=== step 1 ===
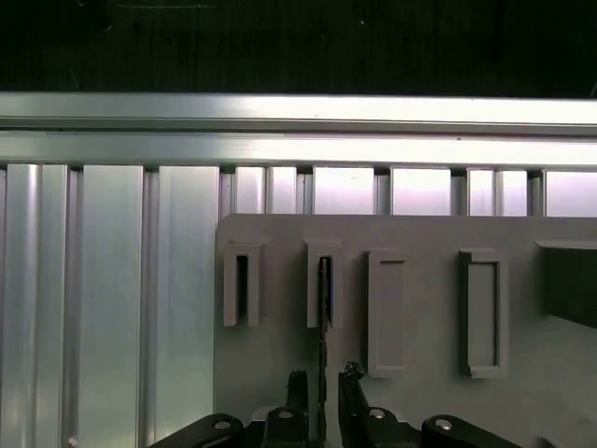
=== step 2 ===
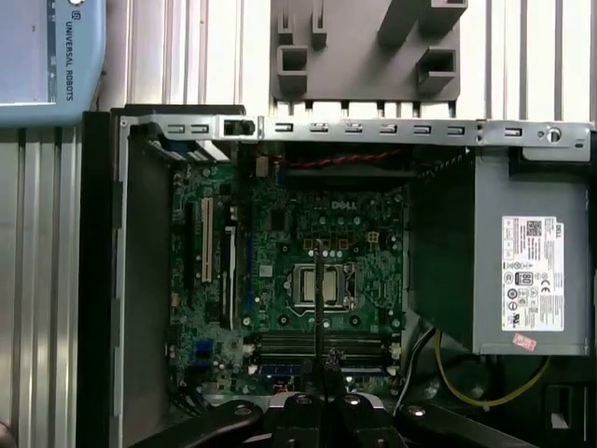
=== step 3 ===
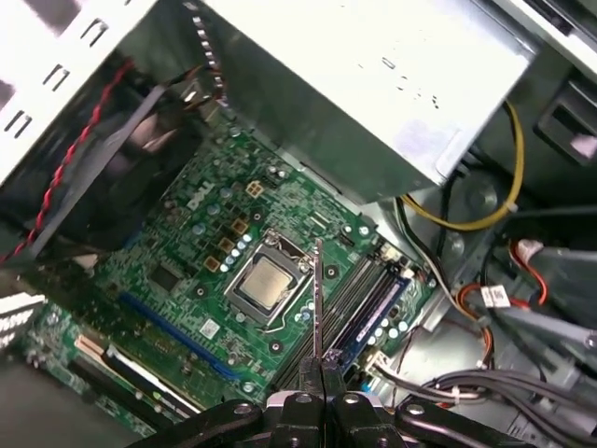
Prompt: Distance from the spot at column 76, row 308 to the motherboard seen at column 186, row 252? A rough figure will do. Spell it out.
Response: nine centimetres

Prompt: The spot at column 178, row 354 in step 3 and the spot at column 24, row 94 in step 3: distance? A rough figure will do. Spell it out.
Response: nineteen centimetres

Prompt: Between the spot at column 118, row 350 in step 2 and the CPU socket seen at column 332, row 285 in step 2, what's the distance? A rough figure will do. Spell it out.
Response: twenty-one centimetres

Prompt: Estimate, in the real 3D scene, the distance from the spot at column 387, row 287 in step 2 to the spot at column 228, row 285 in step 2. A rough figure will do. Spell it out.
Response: seventeen centimetres

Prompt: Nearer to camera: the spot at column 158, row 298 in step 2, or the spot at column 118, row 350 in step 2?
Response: the spot at column 118, row 350 in step 2

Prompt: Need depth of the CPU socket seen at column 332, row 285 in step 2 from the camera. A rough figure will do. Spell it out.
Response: thirty-nine centimetres

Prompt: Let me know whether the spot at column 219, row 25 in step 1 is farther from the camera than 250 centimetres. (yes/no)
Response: no

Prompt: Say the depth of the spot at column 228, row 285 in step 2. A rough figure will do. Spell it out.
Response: thirty-two centimetres

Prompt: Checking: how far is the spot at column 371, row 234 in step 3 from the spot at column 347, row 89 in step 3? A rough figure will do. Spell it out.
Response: sixteen centimetres

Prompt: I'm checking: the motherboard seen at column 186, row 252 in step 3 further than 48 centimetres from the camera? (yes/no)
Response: no

